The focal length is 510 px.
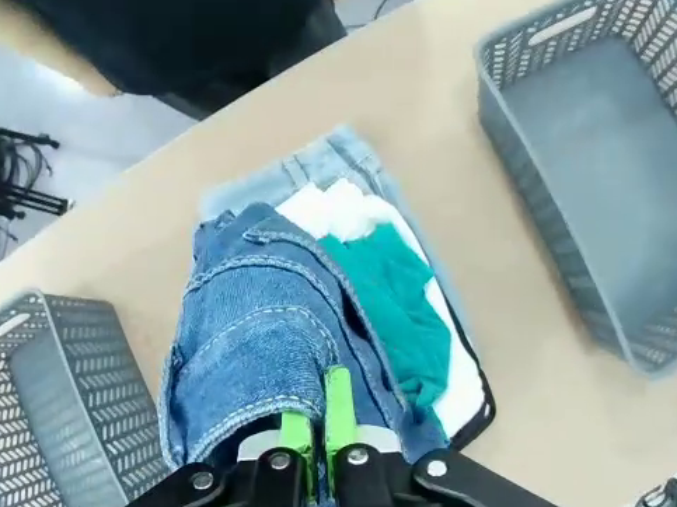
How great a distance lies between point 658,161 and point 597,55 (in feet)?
0.423

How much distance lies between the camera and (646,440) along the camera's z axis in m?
0.437

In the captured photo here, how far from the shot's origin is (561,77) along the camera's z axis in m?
0.472

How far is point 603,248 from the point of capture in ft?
1.501

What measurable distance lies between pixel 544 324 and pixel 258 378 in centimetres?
40.1

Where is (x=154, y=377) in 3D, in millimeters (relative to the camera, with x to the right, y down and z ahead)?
(-206, 142, 537)

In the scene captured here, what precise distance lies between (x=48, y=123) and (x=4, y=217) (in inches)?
15.80

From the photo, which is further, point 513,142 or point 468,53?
point 468,53

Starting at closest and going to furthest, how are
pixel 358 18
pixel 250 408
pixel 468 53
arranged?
pixel 250 408
pixel 468 53
pixel 358 18

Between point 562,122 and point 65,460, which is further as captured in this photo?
point 65,460

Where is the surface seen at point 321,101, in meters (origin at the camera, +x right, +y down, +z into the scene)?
(-0.017, -0.162, 0.523)

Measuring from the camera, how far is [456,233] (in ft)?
1.606

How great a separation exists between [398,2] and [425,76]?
109.8 cm

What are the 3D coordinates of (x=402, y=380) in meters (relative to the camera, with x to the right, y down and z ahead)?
(0.058, 0.112, 0.437)

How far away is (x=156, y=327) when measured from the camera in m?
0.541

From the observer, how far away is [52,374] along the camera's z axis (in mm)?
559

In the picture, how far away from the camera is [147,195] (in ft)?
1.818

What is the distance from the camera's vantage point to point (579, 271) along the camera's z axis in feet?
1.256

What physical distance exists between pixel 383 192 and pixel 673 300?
0.323 meters

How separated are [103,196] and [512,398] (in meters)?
0.514

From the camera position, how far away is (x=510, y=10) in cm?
49.1

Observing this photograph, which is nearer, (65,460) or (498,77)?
(498,77)

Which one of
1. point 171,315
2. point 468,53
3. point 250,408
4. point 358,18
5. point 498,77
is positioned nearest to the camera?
point 250,408
